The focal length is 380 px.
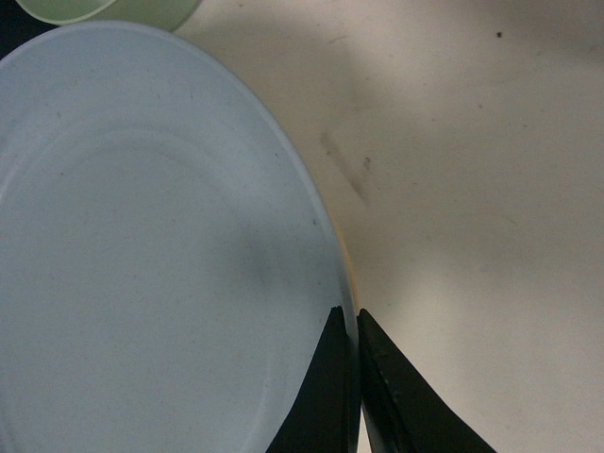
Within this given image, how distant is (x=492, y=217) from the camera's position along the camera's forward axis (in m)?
0.163

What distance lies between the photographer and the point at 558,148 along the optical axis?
15.5 cm

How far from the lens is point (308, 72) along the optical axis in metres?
0.200

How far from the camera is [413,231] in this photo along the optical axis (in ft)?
0.575

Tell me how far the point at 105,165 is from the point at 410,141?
137mm

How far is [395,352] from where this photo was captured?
3.18 inches

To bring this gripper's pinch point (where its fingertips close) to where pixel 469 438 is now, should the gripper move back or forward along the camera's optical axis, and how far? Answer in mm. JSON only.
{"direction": "back", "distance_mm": 40}

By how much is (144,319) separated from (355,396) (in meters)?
0.095

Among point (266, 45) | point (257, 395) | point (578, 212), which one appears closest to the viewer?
point (257, 395)

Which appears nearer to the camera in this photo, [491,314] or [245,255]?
[245,255]

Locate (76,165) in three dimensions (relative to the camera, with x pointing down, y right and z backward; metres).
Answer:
(-0.029, -0.099, -0.163)

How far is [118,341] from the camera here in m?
0.151

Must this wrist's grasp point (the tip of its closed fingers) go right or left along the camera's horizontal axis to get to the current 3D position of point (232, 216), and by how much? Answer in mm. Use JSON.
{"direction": "left", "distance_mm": 33}

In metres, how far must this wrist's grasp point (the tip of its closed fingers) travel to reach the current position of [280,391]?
0.045

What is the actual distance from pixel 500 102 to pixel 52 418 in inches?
9.54

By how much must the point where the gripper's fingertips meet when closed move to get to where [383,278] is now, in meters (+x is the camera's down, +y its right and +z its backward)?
(0.000, 0.031, -0.079)

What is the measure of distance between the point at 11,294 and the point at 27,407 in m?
0.052

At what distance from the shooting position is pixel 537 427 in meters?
0.155

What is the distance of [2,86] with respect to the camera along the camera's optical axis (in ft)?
0.515

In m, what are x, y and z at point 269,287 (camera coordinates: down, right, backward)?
(0.019, -0.012, -0.130)

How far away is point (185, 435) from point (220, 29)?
21.2 centimetres

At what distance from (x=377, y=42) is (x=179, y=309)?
157 millimetres

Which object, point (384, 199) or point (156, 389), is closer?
point (156, 389)

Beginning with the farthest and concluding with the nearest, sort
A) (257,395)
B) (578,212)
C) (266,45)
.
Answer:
(266,45) > (578,212) > (257,395)

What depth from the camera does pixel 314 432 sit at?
0.062 m

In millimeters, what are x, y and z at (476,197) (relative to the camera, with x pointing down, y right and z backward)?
(-15, 77, -165)

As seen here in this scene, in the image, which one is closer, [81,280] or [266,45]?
[81,280]
